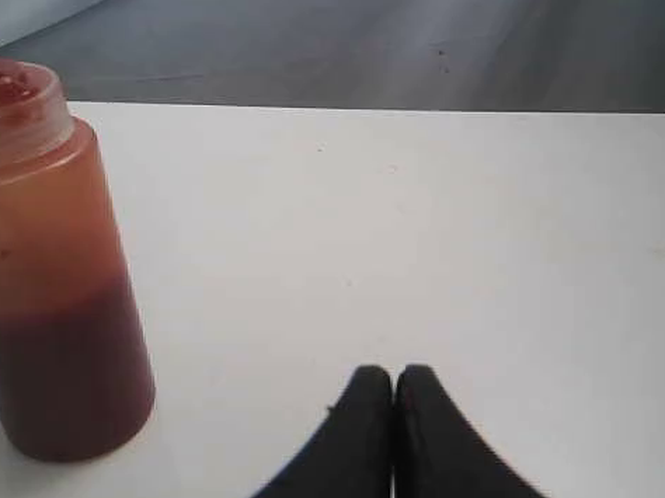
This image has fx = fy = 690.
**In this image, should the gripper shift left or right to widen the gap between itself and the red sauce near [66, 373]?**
right

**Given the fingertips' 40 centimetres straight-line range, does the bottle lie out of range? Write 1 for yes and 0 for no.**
0

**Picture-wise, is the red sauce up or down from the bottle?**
down

